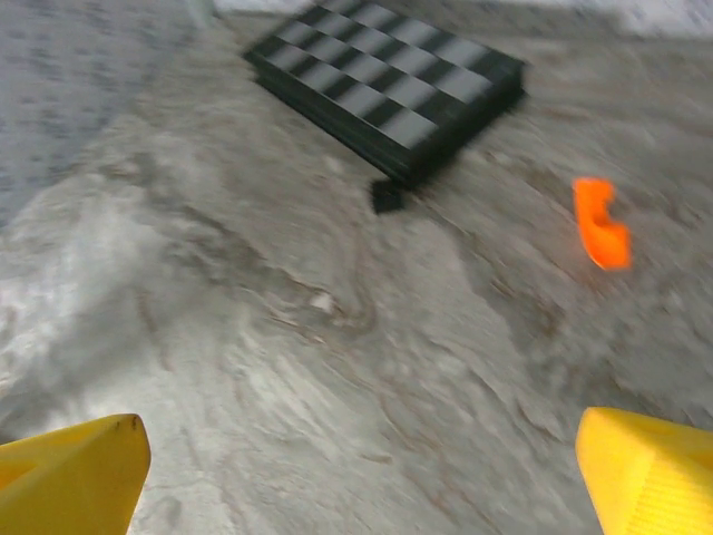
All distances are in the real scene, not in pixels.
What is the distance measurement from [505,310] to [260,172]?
1.100 ft

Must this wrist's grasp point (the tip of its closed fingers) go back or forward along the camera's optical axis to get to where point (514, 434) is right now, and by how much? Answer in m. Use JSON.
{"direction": "forward", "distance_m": 0.219}

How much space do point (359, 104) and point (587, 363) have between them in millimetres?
349

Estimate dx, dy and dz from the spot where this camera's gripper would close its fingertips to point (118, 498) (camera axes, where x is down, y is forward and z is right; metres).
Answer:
(0.010, -0.009, -0.048)

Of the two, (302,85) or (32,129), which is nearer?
(302,85)

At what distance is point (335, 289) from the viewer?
418mm

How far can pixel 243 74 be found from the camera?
2.186 ft

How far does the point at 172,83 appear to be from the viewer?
0.711 metres

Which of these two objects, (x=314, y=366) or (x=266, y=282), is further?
(x=266, y=282)

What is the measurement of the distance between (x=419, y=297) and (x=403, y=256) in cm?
4.6

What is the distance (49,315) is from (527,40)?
0.662 m

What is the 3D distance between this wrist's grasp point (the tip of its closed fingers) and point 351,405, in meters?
0.273

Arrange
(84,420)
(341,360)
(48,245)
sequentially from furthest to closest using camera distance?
(48,245)
(84,420)
(341,360)

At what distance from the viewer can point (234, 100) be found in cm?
63.4

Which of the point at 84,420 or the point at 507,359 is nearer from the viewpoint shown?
the point at 507,359

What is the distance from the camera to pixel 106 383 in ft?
1.417

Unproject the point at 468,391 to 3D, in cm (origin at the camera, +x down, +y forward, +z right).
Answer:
(9.6, 33.6, 8.6)

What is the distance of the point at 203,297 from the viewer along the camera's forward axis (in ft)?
1.498

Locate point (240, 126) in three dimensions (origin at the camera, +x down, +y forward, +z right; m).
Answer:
(-0.194, 0.595, -0.162)

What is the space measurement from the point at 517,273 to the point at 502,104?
199 millimetres

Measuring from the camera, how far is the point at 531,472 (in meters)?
0.298

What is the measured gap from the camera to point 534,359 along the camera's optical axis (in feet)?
1.100

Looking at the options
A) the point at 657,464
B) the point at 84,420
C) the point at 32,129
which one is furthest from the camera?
the point at 32,129

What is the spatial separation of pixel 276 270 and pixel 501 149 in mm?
265

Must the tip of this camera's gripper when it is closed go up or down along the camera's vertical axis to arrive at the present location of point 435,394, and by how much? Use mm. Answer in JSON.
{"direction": "down", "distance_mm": 64}

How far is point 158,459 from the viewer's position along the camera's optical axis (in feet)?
1.233

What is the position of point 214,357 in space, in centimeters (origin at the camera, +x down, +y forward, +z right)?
(8.5, 41.4, -13.7)
